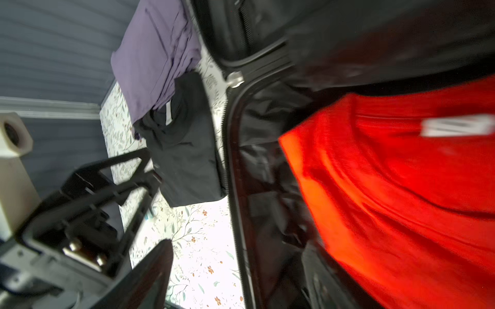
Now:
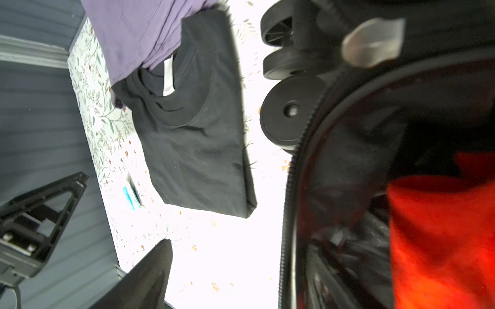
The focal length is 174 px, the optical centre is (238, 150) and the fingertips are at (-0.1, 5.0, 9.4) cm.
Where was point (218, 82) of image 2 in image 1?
[197, 111]
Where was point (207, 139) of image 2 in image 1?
[194, 148]
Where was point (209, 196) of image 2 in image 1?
[198, 189]
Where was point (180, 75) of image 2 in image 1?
[175, 110]
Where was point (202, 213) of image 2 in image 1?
[196, 206]
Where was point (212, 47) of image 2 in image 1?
[192, 92]
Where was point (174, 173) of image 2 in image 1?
[175, 178]
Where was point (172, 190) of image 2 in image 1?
[174, 193]
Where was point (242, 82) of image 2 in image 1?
[212, 110]
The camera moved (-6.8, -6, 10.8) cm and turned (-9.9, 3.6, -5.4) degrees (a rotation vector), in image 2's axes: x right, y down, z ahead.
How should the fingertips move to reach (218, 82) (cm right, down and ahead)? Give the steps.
In image 1: (197, 111)
Lens distortion: small
Corrected for the turn = (197, 111) rotated by (9.9, -3.6, 5.4) degrees = (188, 72)
Parallax in x = 188 - 218 = -30 px
Pixels from centre = 188 - 238 = -50 px
Depth = (focal length * move right - pixels from centre * move ahead) / parallax = (174 * (-6.8) - (-50) * 10.8) / (-30) = (-1183.2 - (-540)) / (-30) = -643.2 / (-30) = 21.4 cm
Right of the camera ≈ -2.4 cm
Down from the camera ≈ -7.8 cm
Offset = (right, down, depth) - fingertips = (-2.4, -7.8, 21.4) - (-0.1, 5.0, 9.4) = (-2.3, -12.8, 12.0) cm
Between the fingers? no
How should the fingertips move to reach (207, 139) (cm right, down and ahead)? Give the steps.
In image 1: (194, 148)
Lens distortion: small
Corrected for the turn = (194, 148) rotated by (9.9, -3.6, 5.4) degrees = (183, 112)
Parallax in y = 112 - 139 = -27 px
Pixels from centre = 112 - 150 = -38 px
Depth = (focal length * move down - pixels from centre * move ahead) / parallax = (174 * (-6) - (-38) * 10.8) / (-27) = (-1044 - (-410.4)) / (-27) = -633.6 / (-27) = 23.5 cm
Right of the camera ≈ -4.1 cm
Down from the camera ≈ -1.3 cm
Offset = (right, down, depth) - fingertips = (-4.1, -1.3, 23.5) - (-0.1, 5.0, 9.4) = (-4.0, -6.3, 14.1) cm
Between the fingers? no
